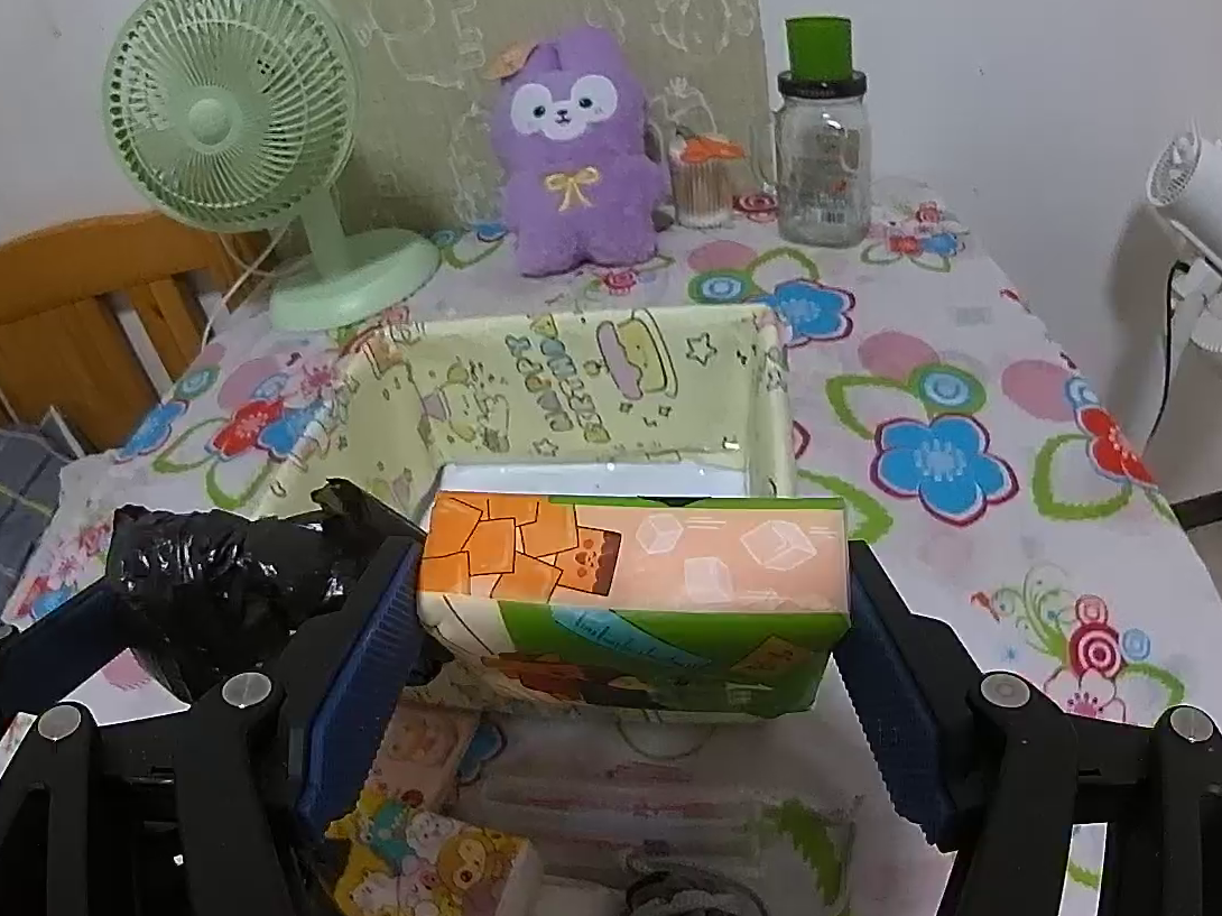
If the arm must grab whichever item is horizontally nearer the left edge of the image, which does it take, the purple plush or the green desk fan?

the green desk fan

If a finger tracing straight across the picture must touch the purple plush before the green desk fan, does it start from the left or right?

right

